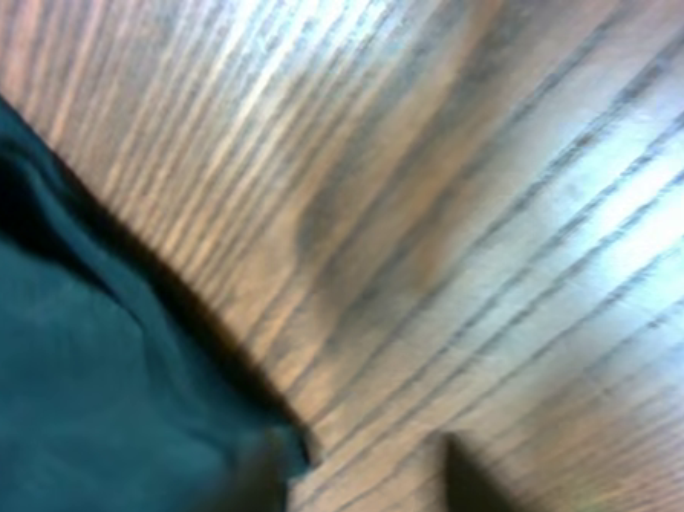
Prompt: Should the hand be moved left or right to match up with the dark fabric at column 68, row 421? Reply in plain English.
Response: I'd say left.

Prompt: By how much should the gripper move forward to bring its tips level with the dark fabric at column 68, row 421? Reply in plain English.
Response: 4.7 cm ahead.

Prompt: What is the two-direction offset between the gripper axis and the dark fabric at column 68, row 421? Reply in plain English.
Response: It's 9.0 cm to the left and 3.4 cm down.

